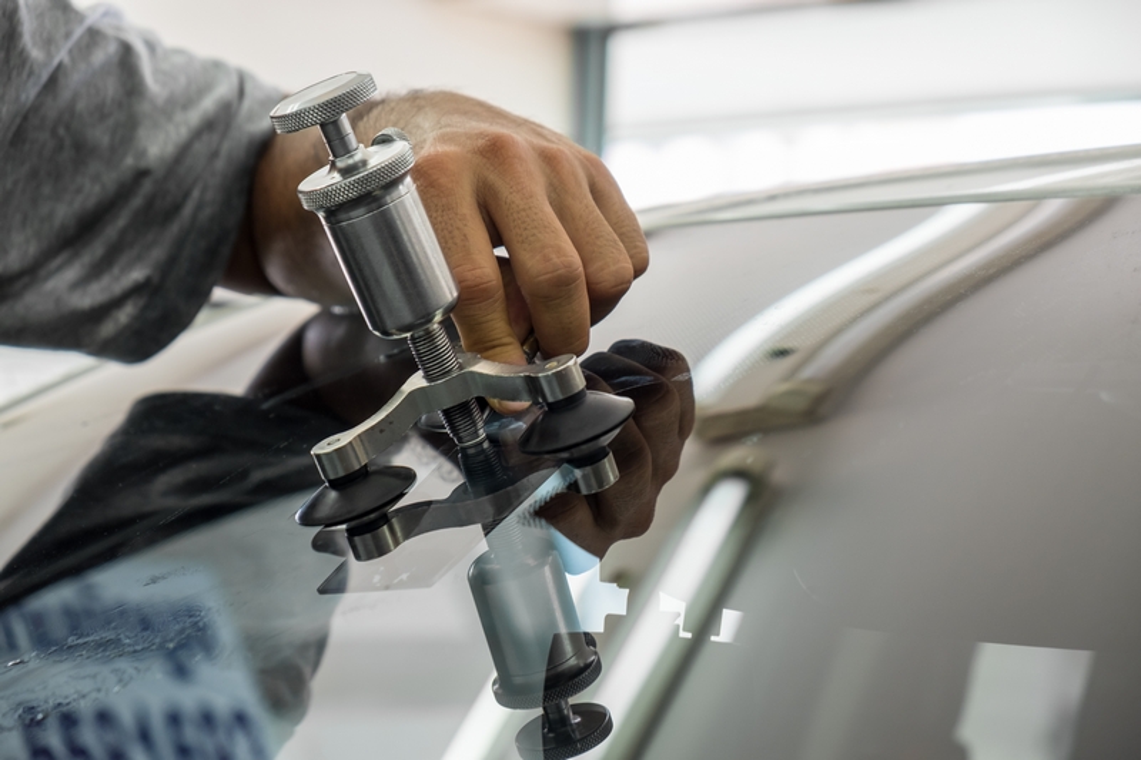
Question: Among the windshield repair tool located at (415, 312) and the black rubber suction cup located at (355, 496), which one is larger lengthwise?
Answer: In real life, the windshield repair tool.

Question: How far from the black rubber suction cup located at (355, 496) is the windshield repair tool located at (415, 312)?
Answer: Straight line: 6.1 centimeters.

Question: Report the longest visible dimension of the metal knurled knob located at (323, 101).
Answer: About 3.1 centimeters, I think.

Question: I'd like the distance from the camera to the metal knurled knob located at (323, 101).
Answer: I'd say 41.2 centimeters.

